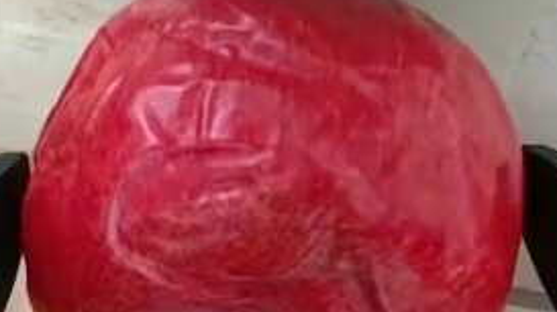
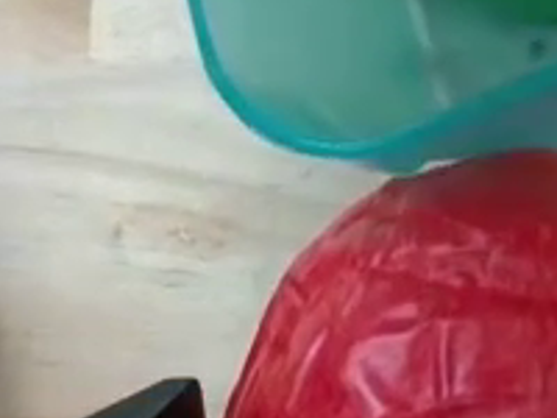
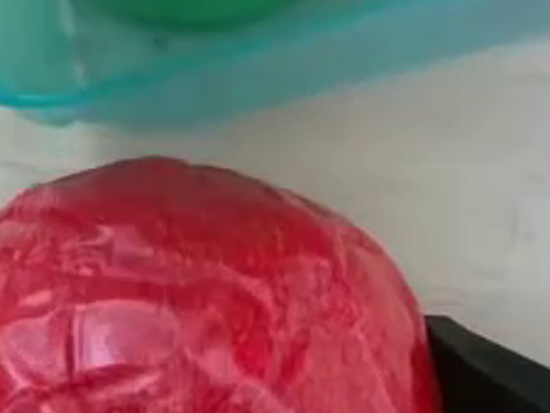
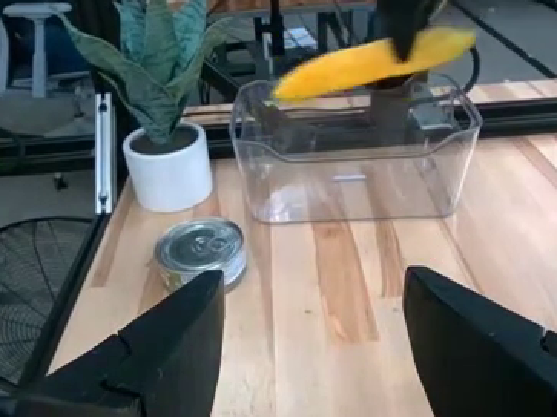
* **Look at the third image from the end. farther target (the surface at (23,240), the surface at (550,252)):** The surface at (23,240)
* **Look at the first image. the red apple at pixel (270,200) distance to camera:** 7.4 cm
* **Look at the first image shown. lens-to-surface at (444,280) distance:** 8.0 cm
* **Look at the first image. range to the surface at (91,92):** 8.4 cm
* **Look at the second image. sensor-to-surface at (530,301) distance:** 7.7 cm
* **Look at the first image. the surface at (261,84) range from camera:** 7.8 cm
